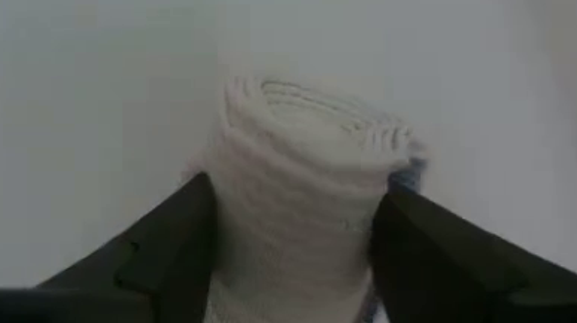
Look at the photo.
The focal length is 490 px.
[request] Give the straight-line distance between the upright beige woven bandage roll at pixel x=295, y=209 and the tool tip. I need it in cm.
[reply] I'd put it at 1.6 cm.
